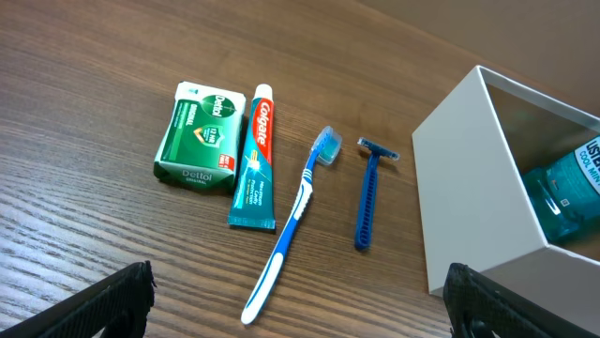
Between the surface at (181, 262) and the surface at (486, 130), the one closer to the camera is the surface at (181, 262).
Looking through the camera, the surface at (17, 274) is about 16 centimeters away.
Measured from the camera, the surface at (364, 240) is 24 centimeters away.
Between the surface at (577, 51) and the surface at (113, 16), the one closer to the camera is the surface at (113, 16).
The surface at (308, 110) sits 32 centimeters from the camera.
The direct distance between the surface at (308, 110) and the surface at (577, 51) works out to 57 centimeters.
